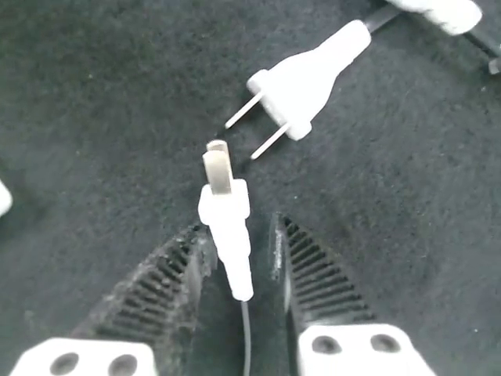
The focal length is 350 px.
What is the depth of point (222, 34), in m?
0.110
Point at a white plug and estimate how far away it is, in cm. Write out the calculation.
Location: (293, 90)
Opposite edges: (286, 59), (316, 114)
Apparent span = √((316 - 286)² + (114 - 59)²) = 63 px
Real span ≈ 1.9 cm
Distance = focal length × real span / apparent span = 350 × 1.9 / 63 = 10.6 cm
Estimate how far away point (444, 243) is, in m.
0.142
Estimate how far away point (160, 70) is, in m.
0.109
